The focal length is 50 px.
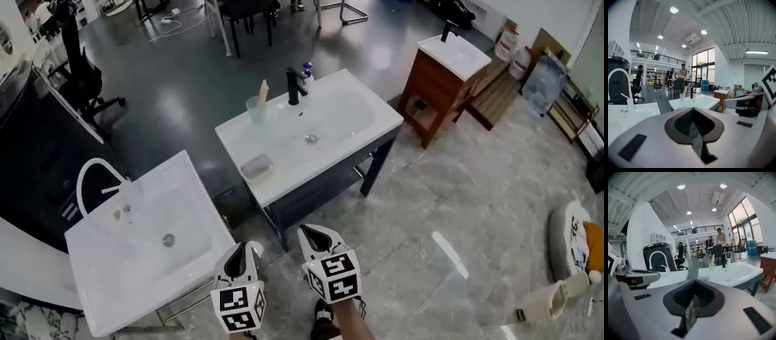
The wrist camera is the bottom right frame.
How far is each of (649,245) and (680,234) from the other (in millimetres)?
5561

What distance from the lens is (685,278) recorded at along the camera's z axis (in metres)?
0.506

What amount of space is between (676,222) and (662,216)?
5.462 feet

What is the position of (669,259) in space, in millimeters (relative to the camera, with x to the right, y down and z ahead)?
(-507, 76, 1077)

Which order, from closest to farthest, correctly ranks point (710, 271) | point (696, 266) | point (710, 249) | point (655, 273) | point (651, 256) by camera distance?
point (655, 273) < point (710, 271) < point (651, 256) < point (710, 249) < point (696, 266)

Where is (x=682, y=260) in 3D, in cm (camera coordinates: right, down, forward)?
(-35.2, 16.4, 187.6)

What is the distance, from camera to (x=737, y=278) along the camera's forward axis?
30.6cm

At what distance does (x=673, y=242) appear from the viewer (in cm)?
391.6

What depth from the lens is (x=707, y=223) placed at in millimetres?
4991

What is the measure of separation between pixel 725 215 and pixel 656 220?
6639 mm

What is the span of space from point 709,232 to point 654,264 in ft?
19.142

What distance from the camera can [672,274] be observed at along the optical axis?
25.53 inches

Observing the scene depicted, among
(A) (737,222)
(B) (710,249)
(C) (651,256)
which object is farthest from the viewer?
(A) (737,222)

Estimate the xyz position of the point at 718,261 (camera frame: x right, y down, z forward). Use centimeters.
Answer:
(119.5, 25.8, 204.7)

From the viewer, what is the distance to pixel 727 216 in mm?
3865

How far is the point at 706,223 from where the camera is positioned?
4.971m

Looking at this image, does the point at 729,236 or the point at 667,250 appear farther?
the point at 729,236

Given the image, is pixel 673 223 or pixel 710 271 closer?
pixel 710 271

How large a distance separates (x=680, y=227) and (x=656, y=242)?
454.0 centimetres

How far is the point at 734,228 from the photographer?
362.1 cm

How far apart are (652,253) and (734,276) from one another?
2.781 ft

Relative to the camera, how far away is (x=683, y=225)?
210.01 inches
